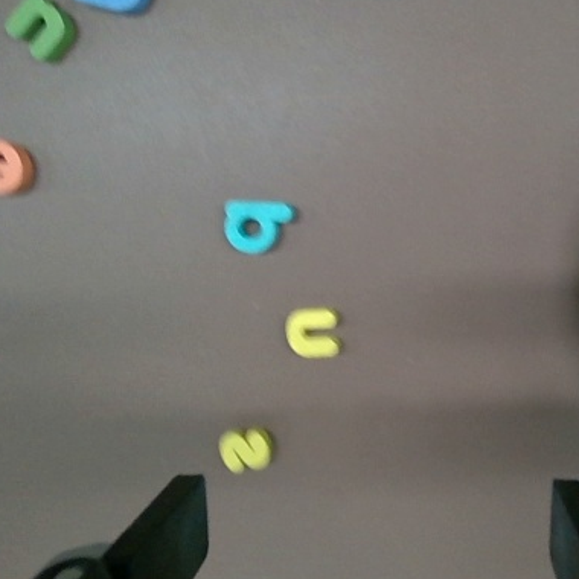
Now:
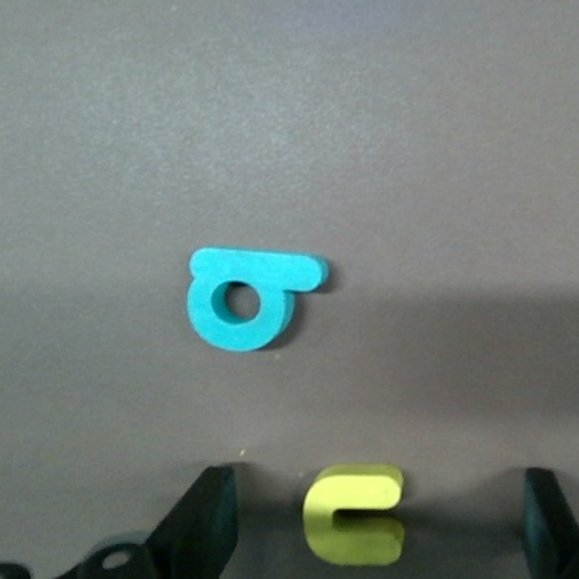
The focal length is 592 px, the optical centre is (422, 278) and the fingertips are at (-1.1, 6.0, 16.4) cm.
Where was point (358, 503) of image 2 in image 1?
[315, 326]
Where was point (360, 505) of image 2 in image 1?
[316, 327]
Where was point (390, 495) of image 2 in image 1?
[332, 322]
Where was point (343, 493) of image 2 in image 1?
[306, 321]
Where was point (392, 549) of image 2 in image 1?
[333, 347]
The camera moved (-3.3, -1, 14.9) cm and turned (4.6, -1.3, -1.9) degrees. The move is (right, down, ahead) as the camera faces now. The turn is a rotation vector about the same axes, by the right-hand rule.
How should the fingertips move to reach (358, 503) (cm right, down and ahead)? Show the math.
Match in image 1: (315, 326)
Lens distortion: small
Corrected for the turn = (315, 326) rotated by (-4.6, 1.3, 1.9) degrees = (326, 371)
Shift in y = 371 - 503 = -132 px
Pixels from centre = 371 - 278 = 93 px
Depth = (focal length × move down - pixels from centre × move ahead) / shift = (592 × (-1) - 93 × 14.9) / (-132) = (-592 - 1385.7) / (-132) = -1977.7 / (-132) = 15.0 cm
Right of the camera = (x - centre x) × depth / focal length = (358 - 422) × 15.0 / 592 = -1.6 cm
Down from the camera = (y - centre y) × depth / focal length = (503 - 278) × 15.0 / 592 = 5.7 cm
Offset = (right, down, depth) - fingertips = (-1.6, 5.7, 15.0) - (-1.1, 6.0, 16.4) = (-0.5, -0.3, -1.4) cm
Between the fingers? yes
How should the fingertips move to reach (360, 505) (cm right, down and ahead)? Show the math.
Match in image 1: (316, 327)
Lens distortion: small
Corrected for the turn = (316, 327) rotated by (-4.6, 1.3, 1.9) degrees = (326, 372)
Shift in y = 372 - 505 = -133 px
Pixels from centre = 372 - 278 = 94 px
Depth = (focal length × move down - pixels from centre × move ahead) / shift = (592 × (-1) - 94 × 14.9) / (-133) = (-592 - 1400.6) / (-133) = -1992.6 / (-133) = 15.0 cm
Right of the camera = (x - centre x) × depth / focal length = (360 - 422) × 15.0 / 592 = -1.6 cm
Down from the camera = (y - centre y) × depth / focal length = (505 - 278) × 15.0 / 592 = 5.8 cm
Offset = (right, down, depth) - fingertips = (-1.6, 5.8, 15.0) - (-1.1, 6.0, 16.4) = (-0.5, -0.2, -1.4) cm
Between the fingers? yes
